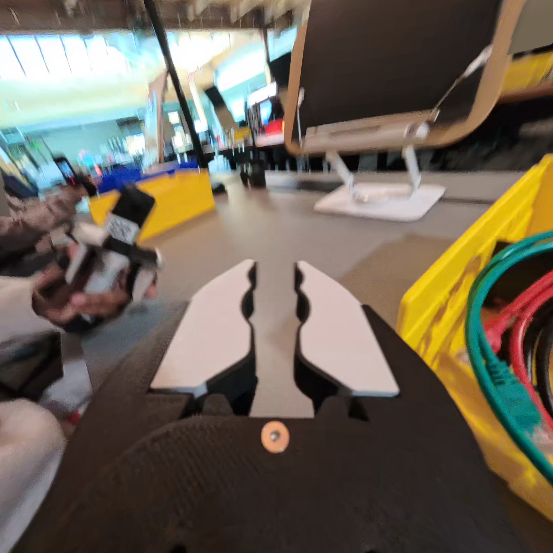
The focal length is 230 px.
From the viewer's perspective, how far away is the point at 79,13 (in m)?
4.202

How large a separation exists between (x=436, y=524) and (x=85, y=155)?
22.453 ft

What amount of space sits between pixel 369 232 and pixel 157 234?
1.730 feet

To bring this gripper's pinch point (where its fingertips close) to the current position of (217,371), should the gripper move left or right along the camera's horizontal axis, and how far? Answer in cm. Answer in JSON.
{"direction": "left", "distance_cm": 1.7}

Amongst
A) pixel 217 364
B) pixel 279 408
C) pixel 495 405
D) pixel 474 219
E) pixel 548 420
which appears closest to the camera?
pixel 217 364

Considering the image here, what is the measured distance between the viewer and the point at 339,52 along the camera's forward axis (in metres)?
0.382

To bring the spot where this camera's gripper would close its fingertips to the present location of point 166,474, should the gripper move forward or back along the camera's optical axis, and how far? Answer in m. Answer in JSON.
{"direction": "back", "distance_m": 0.101}

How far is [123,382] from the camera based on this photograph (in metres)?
0.064

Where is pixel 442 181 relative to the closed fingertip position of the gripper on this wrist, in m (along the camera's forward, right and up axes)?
(0.368, 0.367, 0.202)

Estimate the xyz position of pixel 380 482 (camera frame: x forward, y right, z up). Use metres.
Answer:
(0.044, 0.020, -0.039)

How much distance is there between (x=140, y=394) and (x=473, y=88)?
1.415 ft

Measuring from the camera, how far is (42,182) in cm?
414.5

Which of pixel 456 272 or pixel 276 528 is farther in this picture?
pixel 456 272

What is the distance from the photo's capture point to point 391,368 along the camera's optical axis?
70 mm

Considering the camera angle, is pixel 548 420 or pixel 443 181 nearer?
pixel 548 420

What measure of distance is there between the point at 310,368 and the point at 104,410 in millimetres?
55

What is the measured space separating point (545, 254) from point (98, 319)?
451 millimetres

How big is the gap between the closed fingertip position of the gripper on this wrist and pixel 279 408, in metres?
0.125

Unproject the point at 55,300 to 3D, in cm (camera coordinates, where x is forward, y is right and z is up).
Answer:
(26.8, -25.5, -2.8)

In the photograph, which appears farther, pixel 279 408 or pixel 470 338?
pixel 279 408

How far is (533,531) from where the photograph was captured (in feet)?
0.385

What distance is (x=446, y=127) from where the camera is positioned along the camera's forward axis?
0.303 metres

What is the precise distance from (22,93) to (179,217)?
6411 mm

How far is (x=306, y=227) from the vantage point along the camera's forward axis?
0.466 metres

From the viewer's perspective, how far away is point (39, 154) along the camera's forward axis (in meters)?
4.494

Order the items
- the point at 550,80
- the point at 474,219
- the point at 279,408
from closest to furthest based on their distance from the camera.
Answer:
the point at 279,408 → the point at 474,219 → the point at 550,80

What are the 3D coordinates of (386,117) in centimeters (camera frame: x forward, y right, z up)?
(34.3, 16.3, 23.5)
